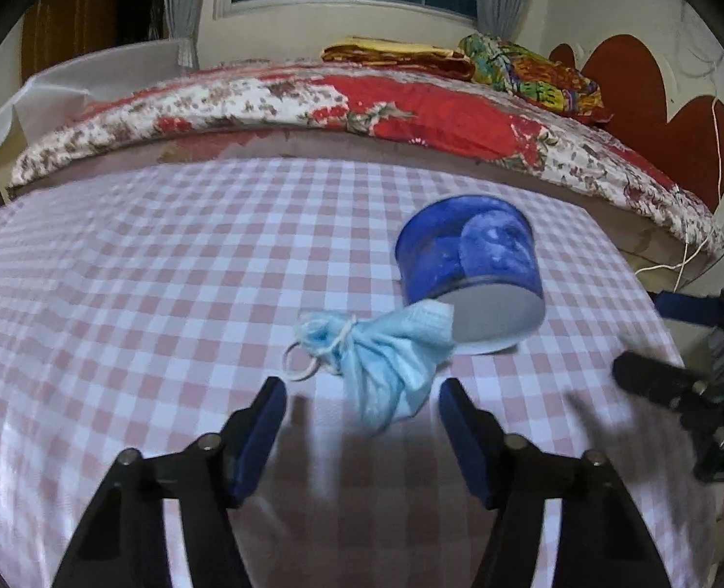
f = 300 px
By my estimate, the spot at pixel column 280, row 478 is 4.4 in from the camera.
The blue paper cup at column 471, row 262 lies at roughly 4.6 in from the camera.
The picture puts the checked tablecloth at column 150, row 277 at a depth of 7.3 in.
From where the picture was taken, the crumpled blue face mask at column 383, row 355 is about 4.9 in away.
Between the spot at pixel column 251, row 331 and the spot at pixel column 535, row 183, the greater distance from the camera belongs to the spot at pixel column 535, row 183.
